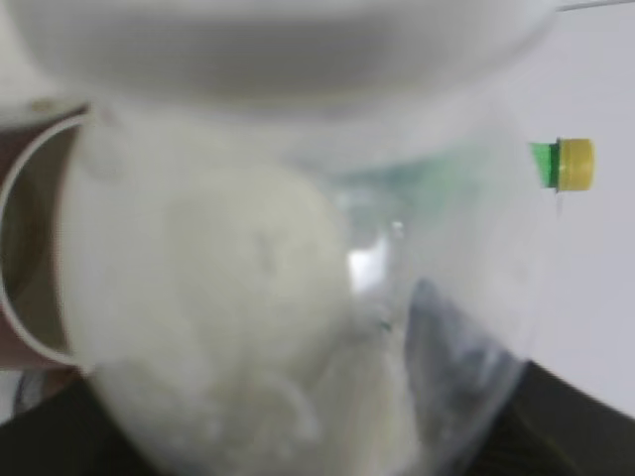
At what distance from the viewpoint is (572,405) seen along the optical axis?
2.81 inches

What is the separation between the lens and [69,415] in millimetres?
71

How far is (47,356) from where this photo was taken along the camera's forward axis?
0.424 ft

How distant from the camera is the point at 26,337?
0.410ft

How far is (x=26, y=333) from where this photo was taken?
125mm

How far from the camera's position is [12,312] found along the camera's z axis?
0.123m

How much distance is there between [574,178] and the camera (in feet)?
0.863

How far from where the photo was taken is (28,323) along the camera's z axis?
12.9 cm

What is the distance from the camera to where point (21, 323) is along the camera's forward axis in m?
0.125
